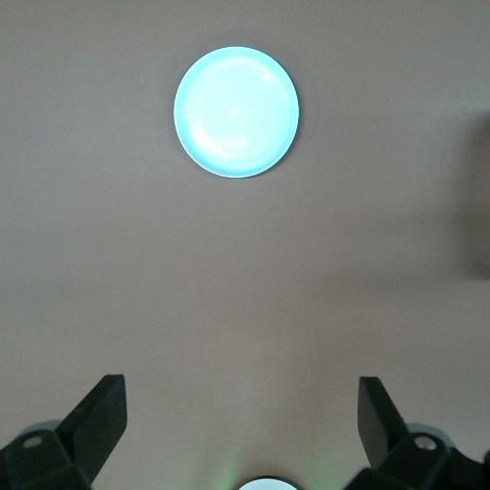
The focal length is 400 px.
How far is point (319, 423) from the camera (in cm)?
68.8
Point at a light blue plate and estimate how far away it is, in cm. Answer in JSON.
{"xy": [237, 107], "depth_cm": 59.1}
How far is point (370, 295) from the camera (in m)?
0.638
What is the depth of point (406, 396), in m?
0.667
